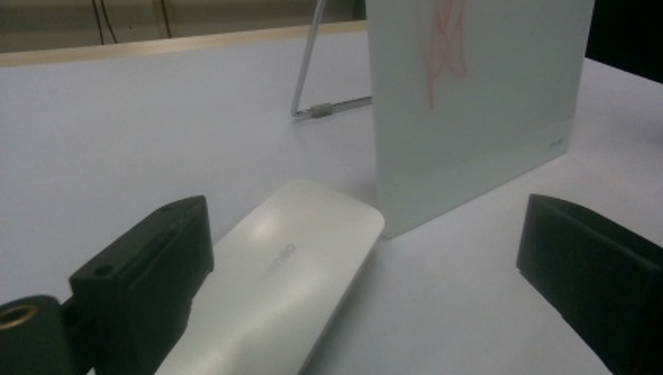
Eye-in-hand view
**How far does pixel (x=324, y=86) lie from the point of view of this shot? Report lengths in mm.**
The depth is 354mm.

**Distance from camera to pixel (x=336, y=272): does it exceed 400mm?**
nope

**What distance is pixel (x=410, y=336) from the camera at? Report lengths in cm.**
Roughly 16.3cm.

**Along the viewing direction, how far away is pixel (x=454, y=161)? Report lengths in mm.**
Roughly 217mm from the viewpoint.

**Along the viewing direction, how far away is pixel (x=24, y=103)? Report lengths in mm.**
Roughly 273mm.

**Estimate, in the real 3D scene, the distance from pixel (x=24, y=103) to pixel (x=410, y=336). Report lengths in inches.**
Somewhere around 13.3in.

